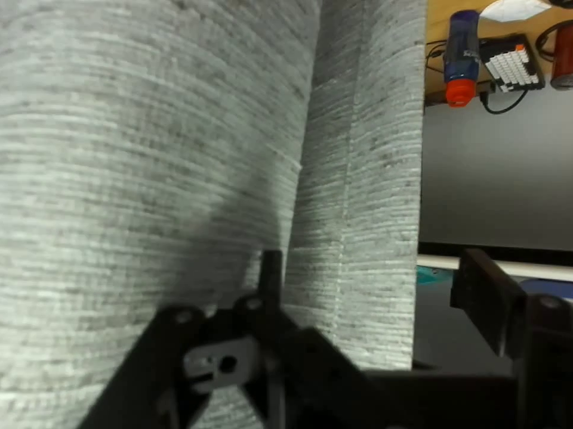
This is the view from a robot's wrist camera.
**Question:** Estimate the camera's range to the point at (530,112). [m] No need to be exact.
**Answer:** 1.31 m

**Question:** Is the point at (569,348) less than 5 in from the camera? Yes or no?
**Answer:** yes

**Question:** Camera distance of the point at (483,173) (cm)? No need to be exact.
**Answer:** 138 cm

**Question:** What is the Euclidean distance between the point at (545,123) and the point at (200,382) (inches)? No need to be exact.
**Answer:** 56 in

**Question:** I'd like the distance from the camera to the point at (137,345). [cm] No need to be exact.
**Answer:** 10 cm

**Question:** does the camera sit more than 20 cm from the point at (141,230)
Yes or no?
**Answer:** no

